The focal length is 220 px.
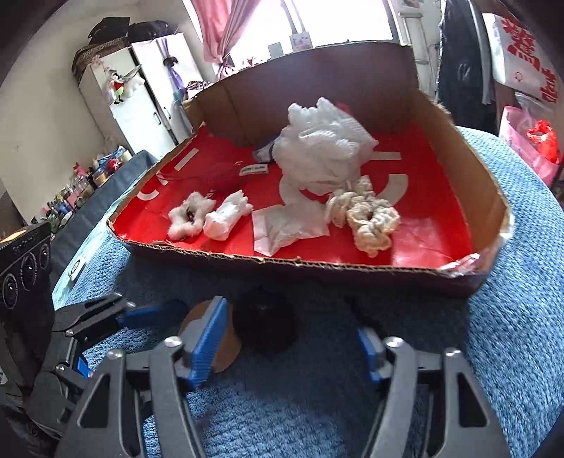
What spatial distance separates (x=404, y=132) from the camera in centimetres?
24.0

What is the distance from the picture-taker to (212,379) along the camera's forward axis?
4.53 inches

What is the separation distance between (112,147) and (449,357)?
6.755 ft

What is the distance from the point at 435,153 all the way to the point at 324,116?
0.114 m

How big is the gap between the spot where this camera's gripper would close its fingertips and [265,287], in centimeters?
2.7

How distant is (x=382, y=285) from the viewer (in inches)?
4.20

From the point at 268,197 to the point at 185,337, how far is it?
0.170 meters

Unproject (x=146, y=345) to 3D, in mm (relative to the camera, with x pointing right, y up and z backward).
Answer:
(-118, -87, -145)

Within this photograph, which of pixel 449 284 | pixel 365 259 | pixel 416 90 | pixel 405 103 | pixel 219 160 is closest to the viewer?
pixel 449 284

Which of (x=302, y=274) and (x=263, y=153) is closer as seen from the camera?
(x=302, y=274)

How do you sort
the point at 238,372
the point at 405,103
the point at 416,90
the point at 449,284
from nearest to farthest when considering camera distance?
the point at 449,284, the point at 238,372, the point at 416,90, the point at 405,103

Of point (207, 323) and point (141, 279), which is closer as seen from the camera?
point (207, 323)

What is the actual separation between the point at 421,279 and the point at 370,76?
0.269 metres

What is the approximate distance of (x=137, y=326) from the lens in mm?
131

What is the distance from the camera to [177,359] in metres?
0.068

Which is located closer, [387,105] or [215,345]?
[215,345]

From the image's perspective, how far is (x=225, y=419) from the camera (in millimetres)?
94

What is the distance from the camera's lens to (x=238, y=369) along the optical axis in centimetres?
11.7

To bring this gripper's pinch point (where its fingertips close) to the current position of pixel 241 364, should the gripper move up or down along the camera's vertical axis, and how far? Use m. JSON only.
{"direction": "down", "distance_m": 0.038}

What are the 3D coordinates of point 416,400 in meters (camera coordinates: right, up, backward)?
(0.069, -0.080, -0.073)

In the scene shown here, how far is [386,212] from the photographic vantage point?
4.90 inches

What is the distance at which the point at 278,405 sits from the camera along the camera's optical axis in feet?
0.313

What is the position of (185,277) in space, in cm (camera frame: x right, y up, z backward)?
(-8.9, -2.9, -18.3)

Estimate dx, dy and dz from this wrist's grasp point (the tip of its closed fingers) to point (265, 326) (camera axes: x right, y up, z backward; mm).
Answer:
(-10, -7, 19)

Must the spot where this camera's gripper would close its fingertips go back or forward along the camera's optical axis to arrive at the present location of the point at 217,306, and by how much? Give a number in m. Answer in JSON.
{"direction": "back", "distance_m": 0.027}

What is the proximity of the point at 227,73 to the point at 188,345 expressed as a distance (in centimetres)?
231.3

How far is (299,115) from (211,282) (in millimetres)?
169
